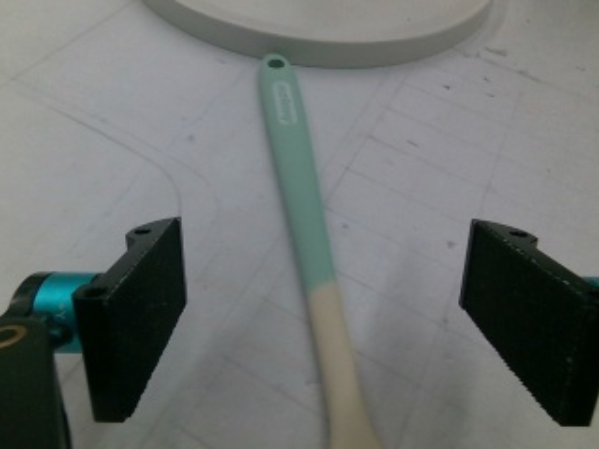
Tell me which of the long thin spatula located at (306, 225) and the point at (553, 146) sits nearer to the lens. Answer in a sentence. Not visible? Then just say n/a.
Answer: Between the point at (553, 146) and the long thin spatula located at (306, 225), the nearer to the camera turns out to be the long thin spatula located at (306, 225).
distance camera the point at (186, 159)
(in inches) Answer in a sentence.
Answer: The point at (186, 159) is at a depth of 5.5 inches.
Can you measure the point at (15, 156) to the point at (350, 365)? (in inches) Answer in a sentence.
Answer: The segment joining the point at (15, 156) and the point at (350, 365) has a length of 5.0 inches.
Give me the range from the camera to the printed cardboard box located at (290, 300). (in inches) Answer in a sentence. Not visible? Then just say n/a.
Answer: n/a
